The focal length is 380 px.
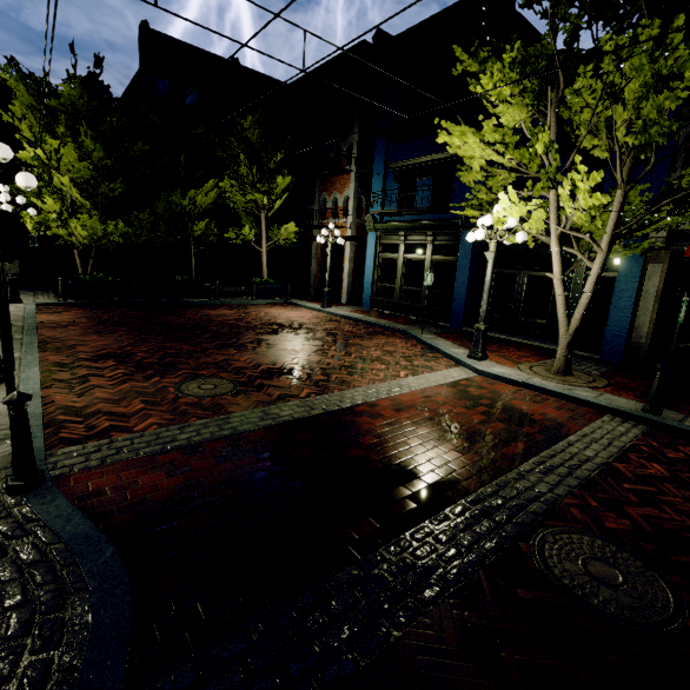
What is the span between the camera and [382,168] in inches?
641

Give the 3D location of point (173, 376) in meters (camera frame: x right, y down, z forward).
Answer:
(-3.15, 0.57, 6.96)

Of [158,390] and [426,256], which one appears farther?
[426,256]

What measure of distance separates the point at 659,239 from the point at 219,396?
35.6 ft

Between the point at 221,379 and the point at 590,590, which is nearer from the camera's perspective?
the point at 590,590

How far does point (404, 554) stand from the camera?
3126 mm

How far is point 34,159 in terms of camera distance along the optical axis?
1132 centimetres

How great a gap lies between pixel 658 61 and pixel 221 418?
8.91m

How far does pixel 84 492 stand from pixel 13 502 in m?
0.51

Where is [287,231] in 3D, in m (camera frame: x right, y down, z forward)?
(-2.85, -5.69, 18.65)

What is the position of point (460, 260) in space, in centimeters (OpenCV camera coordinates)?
(421, -307, 1358)

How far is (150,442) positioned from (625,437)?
669cm

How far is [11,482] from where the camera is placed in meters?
3.29

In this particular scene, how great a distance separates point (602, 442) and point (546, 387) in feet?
6.62

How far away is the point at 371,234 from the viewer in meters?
17.0

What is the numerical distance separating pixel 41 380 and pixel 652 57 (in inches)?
439

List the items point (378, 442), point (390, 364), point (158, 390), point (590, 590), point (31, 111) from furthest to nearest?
1. point (31, 111)
2. point (390, 364)
3. point (158, 390)
4. point (378, 442)
5. point (590, 590)

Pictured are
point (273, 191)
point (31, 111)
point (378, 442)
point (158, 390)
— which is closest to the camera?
point (378, 442)

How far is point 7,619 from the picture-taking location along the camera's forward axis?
2337 millimetres

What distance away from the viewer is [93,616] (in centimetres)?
238

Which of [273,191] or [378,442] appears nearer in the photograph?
[378,442]

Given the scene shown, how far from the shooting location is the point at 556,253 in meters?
8.21

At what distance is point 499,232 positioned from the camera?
28.4 ft
